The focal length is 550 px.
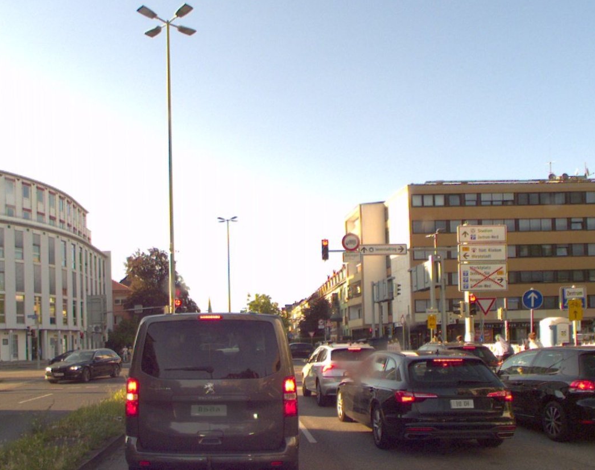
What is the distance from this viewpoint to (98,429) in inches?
292

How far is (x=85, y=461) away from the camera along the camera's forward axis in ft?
20.1

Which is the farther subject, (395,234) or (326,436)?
(395,234)

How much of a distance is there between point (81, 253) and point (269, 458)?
7224 centimetres

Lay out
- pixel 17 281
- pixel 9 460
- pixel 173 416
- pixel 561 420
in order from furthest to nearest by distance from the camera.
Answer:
pixel 17 281 > pixel 561 420 > pixel 9 460 > pixel 173 416

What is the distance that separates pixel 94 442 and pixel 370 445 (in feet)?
13.3

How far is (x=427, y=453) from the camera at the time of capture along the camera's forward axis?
7.14m

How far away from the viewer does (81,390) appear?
61.7 feet

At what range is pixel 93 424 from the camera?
879cm

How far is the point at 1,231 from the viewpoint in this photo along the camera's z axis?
5774 cm

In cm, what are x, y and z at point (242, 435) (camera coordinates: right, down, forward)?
(-57, 198, 529)

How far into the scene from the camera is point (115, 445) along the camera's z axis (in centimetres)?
755

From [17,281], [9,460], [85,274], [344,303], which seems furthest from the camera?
[344,303]

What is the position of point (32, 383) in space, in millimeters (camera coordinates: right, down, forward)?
(-12310, 6655, 23434)

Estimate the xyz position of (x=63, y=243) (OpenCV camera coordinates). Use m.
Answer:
(-29.56, 0.96, 66.86)

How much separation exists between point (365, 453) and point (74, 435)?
4.44m

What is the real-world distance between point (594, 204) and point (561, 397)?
210 feet

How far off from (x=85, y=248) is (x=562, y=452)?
72840 millimetres

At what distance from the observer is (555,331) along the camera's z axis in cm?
2952

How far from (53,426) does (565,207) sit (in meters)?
65.8

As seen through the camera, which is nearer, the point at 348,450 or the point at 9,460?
the point at 9,460

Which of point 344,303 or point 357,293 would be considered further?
point 344,303

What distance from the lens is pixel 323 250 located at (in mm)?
22598
